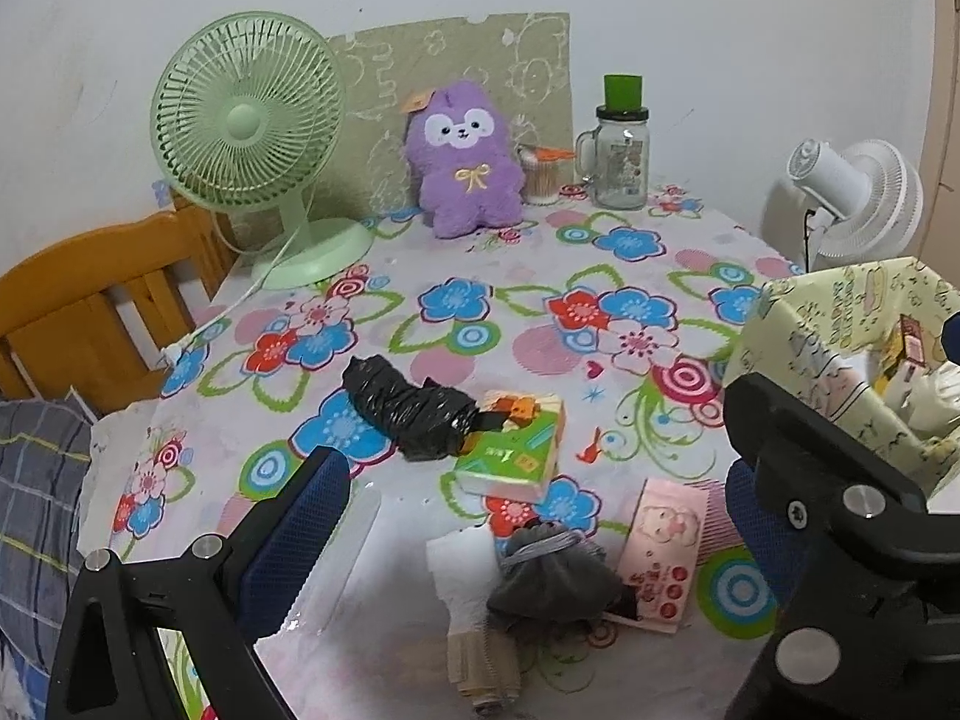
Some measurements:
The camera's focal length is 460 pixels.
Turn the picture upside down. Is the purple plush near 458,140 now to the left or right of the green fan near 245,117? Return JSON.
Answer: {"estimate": "left"}
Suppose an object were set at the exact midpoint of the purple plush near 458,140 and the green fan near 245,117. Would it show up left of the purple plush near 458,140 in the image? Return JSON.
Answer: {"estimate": "yes"}
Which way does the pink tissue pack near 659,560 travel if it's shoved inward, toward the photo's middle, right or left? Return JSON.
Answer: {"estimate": "left"}
